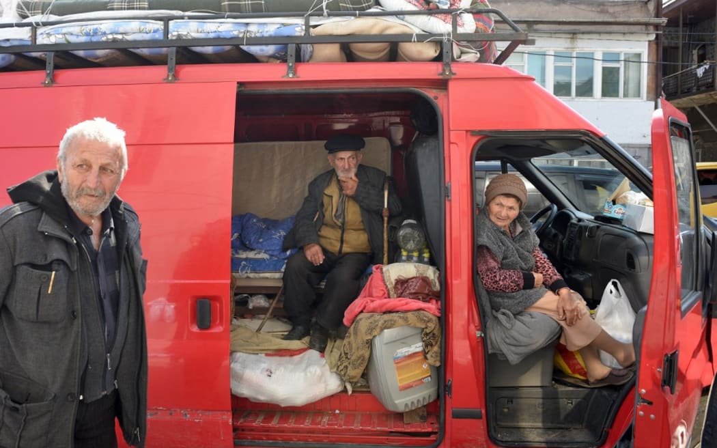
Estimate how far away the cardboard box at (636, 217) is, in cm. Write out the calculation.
Edges: (622, 219), (653, 219)
Actual span ≈ 17.7 cm
Span in the image = 653 - 622 = 31 px
Focal length ≈ 590 px
Distance = focal length × actual span / span in the image = 590 × 17.7 / 31 = 336.9 cm
